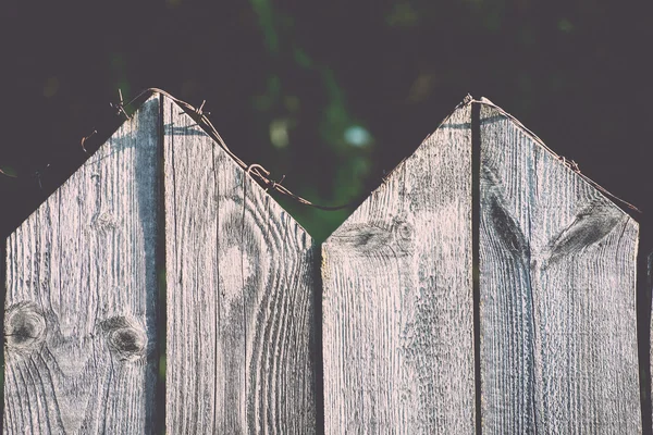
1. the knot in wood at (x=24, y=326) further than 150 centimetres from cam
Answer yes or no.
No
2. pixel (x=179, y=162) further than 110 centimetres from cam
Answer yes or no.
No
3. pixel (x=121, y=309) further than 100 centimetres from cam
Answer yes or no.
No
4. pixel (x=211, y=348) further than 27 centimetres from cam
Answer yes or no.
Yes
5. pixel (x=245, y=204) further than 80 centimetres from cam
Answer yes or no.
No
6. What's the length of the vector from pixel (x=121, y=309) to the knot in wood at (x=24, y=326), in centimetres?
Approx. 6.5 centimetres
